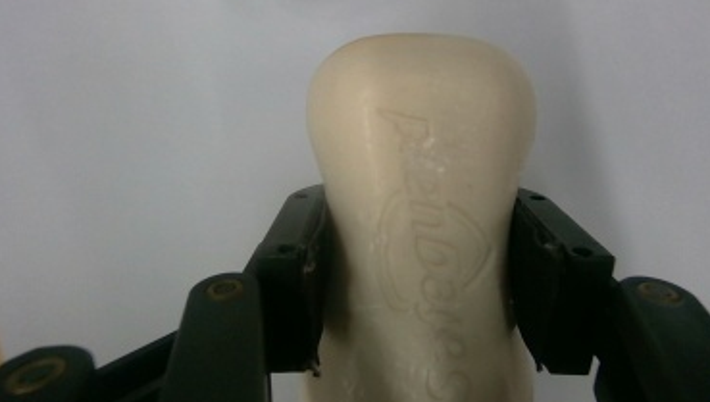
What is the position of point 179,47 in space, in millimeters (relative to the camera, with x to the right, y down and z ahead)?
(-81, -71, 195)

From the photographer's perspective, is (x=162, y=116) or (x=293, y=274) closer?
(x=293, y=274)

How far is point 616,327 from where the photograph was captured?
6.4cm

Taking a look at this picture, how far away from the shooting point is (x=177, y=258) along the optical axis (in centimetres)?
20.1

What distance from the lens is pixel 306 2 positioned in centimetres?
19.4

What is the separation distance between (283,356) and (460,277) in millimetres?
33

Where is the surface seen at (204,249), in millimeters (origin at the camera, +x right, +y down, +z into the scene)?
(-71, 23, 201)

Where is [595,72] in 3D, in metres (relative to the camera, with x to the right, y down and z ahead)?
(0.115, -0.062, 0.194)

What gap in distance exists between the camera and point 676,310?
0.06m

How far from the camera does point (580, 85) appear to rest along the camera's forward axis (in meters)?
0.20

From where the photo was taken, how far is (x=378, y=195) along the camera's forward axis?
2.80 inches

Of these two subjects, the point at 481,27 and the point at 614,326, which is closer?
the point at 614,326

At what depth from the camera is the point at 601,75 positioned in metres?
0.19

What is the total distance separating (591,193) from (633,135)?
1.36 inches

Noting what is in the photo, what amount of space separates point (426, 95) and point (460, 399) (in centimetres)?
5.2

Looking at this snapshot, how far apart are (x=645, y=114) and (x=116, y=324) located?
0.27 m

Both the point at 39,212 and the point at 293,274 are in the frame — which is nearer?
the point at 293,274

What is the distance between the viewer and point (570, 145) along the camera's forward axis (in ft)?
0.65

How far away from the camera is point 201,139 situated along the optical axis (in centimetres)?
19.8

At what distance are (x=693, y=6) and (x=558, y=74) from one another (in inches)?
2.87

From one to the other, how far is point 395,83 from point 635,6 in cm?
19.0
